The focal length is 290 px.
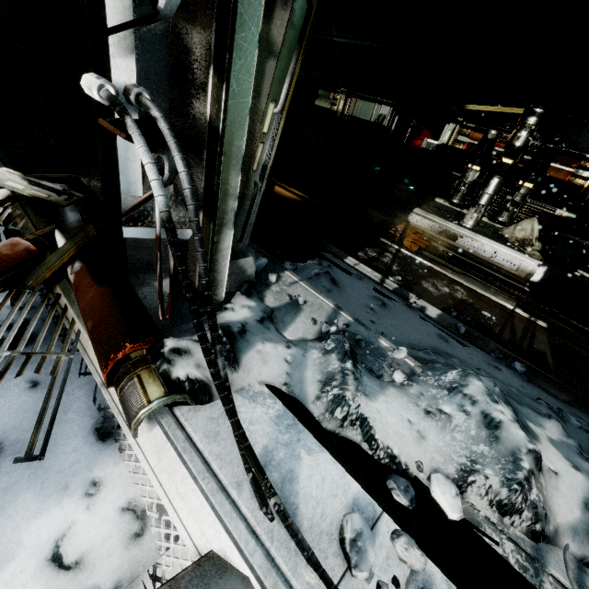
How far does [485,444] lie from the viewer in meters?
1.68

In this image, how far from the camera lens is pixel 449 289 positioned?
15.9ft

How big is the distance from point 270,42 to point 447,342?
3.29 metres

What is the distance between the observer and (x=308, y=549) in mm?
1220

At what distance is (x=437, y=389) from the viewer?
2.02 meters

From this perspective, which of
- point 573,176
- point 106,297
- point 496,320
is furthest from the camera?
point 573,176

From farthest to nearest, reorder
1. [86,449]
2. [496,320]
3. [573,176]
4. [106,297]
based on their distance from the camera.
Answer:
1. [573,176]
2. [496,320]
3. [106,297]
4. [86,449]

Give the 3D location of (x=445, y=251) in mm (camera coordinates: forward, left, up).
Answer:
(6418, -3299, 933)

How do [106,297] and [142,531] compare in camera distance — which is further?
[106,297]

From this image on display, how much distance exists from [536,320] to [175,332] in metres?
5.30

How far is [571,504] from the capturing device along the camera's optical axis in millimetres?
1582

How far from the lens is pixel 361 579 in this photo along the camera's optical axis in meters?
1.19

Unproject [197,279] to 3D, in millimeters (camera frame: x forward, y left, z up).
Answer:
(2346, 773, 121)

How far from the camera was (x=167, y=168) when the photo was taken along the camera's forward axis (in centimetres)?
146

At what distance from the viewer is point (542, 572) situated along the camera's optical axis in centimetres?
138

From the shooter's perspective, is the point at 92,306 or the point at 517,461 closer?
the point at 517,461

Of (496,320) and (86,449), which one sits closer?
(86,449)

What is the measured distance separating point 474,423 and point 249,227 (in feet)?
6.57

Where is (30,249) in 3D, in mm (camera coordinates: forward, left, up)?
(2359, 2112, 358)

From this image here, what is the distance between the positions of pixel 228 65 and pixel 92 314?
1.61 m

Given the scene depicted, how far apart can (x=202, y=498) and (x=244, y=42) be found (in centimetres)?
217

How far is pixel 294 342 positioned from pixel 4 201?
3.25 meters

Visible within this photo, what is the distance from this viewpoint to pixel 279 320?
2418mm
